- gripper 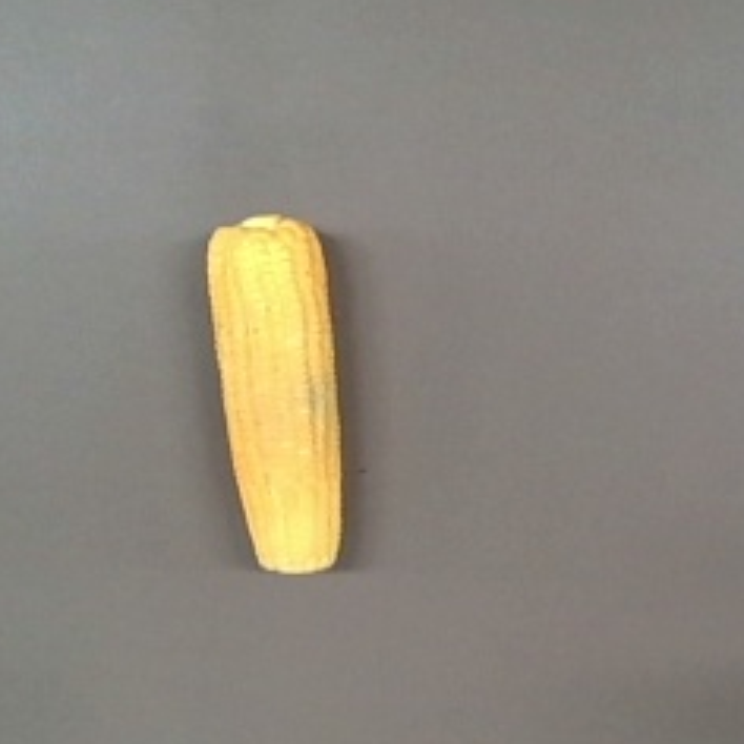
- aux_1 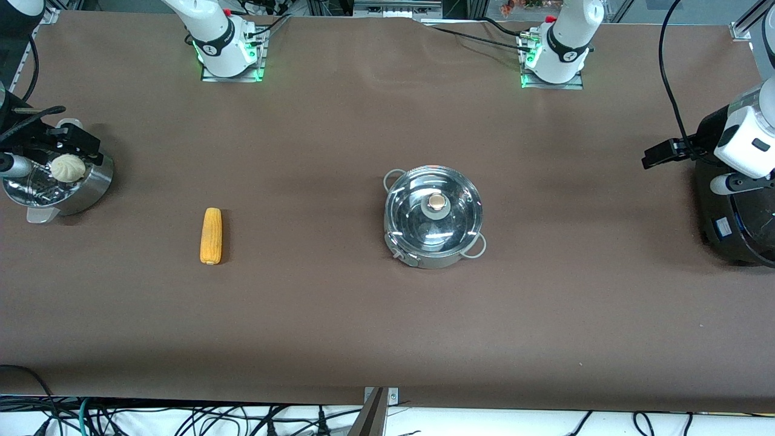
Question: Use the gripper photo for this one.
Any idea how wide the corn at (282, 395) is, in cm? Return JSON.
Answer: {"answer_cm": 5.0}

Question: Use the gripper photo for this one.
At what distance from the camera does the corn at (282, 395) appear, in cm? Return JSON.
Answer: {"answer_cm": 51.5}

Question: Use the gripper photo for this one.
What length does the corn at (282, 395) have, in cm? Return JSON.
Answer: {"answer_cm": 15.5}

